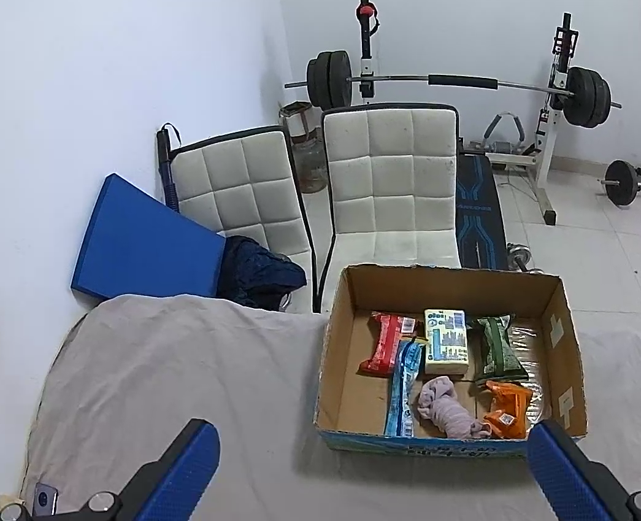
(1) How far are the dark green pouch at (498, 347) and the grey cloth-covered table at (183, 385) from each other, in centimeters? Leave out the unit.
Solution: 47.9
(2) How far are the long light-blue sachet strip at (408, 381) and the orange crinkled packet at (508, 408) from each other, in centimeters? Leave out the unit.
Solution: 13.9
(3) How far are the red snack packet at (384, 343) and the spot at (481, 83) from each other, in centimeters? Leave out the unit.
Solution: 146.6
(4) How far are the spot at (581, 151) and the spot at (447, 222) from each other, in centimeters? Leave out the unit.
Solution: 152.7
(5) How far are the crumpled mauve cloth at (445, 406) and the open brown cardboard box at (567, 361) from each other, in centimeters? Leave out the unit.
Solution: 17.2
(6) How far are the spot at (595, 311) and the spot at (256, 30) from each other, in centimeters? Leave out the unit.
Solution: 190.8
